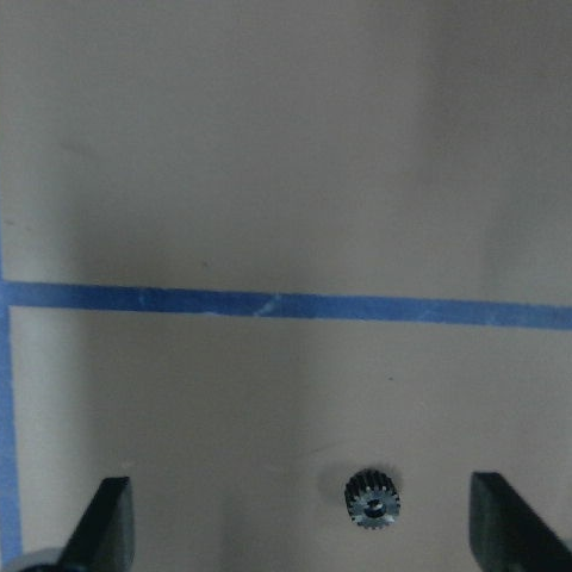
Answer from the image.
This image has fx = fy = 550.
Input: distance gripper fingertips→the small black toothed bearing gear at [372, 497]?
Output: 81 millimetres
